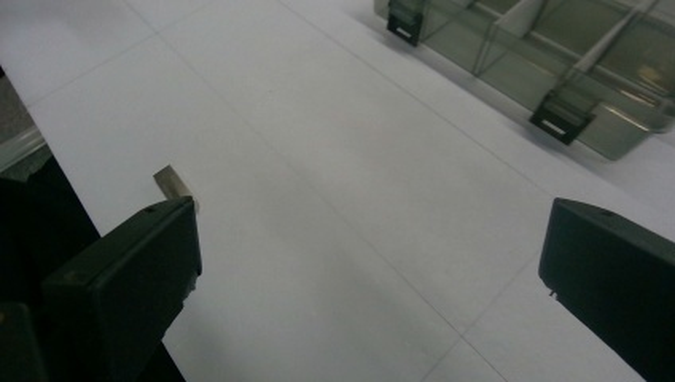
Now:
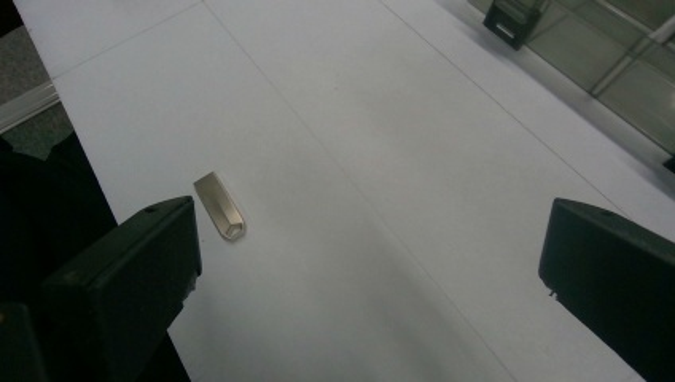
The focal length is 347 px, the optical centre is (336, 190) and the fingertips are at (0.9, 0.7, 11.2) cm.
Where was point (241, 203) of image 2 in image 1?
[196, 190]
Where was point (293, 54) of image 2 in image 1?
[234, 68]
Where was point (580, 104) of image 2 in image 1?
[467, 83]
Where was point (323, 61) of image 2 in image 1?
[260, 71]
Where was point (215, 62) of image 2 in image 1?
[169, 80]
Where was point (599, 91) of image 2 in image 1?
[478, 71]
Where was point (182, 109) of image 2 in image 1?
[142, 118]
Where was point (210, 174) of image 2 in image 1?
[167, 166]
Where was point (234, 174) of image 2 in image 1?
[189, 166]
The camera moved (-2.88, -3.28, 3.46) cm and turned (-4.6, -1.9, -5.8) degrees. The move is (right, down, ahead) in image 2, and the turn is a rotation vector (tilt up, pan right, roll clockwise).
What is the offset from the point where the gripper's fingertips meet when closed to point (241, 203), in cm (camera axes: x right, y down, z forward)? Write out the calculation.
Same point in image 1: (196, 190)
Lens distortion: small
With the camera's turn undone = (196, 190) rotated by (4.6, 1.9, 5.8) degrees = (211, 149)
Shift in y = 149 - 203 = -54 px
Pixels from centre = 149 - 190 = -41 px
Depth = (focal length * move down - pixels from centre * move ahead) / shift = (347 * (-3.28) - (-41) * 3.46) / (-54) = (-1138.16 - (-141.86)) / (-54) = -996.3 / (-54) = 18.4 cm
Right of the camera = (x - centre x) * depth / focal length = (241 - 336) * 18.4 / 347 = -5.0 cm
Down from the camera = (y - centre y) * depth / focal length = (203 - 190) * 18.4 / 347 = 0.7 cm
Offset = (right, down, depth) - fingertips = (-5.0, 0.7, 18.4) - (0.9, 0.7, 11.2) = (-5.9, 0.0, 7.2) cm
Between the fingers? no
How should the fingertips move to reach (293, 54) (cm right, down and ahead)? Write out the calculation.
Same point in image 1: (234, 68)
Lens distortion: small
With the camera's turn undone = (234, 68) rotated by (4.6, 1.9, 5.8) degrees = (258, 27)
Shift in x = 258 - 293 = -35 px
Pixels from centre = 258 - 336 = -78 px
Depth = (focal length * move right - pixels from centre * move ahead) / shift = (347 * (-2.88) - (-78) * 3.46) / (-35) = (-999.36 - (-269.88)) / (-35) = -729.48 / (-35) = 20.8 cm
Right of the camera = (x - centre x) * depth / focal length = (293 - 336) * 20.8 / 347 = -2.6 cm
Down from the camera = (y - centre y) * depth / focal length = (54 - 190) * 20.8 / 347 = -8.2 cm
Offset = (right, down, depth) - fingertips = (-2.6, -8.2, 20.8) - (0.9, 0.7, 11.2) = (-3.5, -8.9, 9.6) cm
Between the fingers? no
